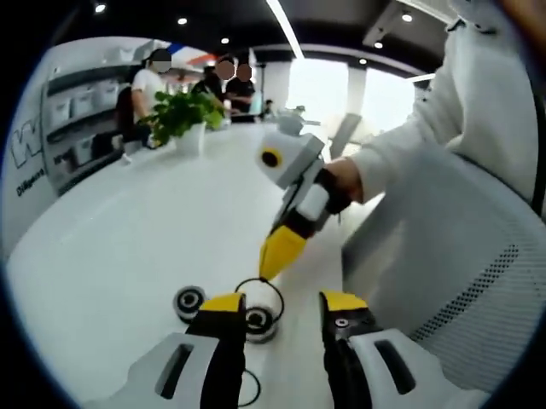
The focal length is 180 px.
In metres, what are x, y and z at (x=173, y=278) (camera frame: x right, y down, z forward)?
(-0.138, 0.091, 0.196)

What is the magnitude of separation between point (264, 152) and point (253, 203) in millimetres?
169

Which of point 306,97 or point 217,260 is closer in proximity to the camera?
point 217,260

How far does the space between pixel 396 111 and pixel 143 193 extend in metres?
5.85

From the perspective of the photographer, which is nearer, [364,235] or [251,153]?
[364,235]

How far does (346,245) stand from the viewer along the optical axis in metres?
0.27

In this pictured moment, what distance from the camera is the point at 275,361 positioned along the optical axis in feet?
0.41

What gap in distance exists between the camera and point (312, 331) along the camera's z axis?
0.503ft

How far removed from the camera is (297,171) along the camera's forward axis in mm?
209

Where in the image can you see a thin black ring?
(262, 279)

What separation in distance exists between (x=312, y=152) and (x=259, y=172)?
328 mm

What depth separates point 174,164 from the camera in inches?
23.07

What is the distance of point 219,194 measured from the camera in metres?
0.39

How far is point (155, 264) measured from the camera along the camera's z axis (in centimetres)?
20.9

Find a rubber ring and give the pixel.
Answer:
(281, 298)

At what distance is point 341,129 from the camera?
101.6 cm

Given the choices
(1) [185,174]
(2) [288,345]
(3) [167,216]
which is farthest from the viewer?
(1) [185,174]

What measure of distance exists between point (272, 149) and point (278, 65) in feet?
18.51

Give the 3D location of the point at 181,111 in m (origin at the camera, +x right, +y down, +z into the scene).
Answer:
(-0.381, -0.380, 0.556)
